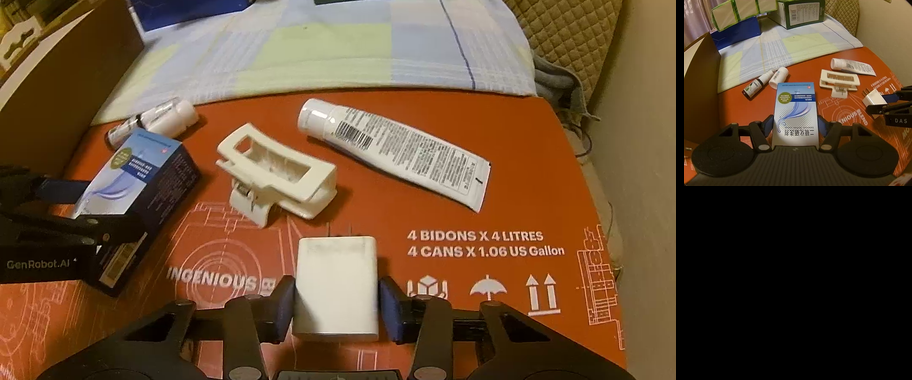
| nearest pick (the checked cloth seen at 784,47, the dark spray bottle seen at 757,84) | the dark spray bottle |
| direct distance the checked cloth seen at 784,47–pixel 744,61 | 128mm |
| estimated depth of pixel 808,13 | 363mm |
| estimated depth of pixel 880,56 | 618mm |
